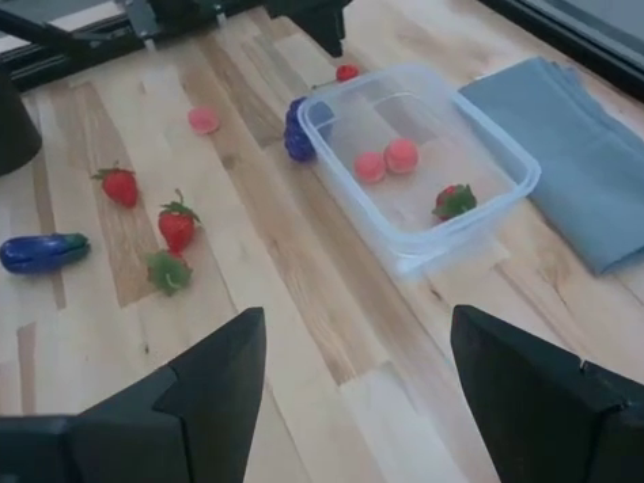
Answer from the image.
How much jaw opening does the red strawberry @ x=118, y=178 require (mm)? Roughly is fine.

41

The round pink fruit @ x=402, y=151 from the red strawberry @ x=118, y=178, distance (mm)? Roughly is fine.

273

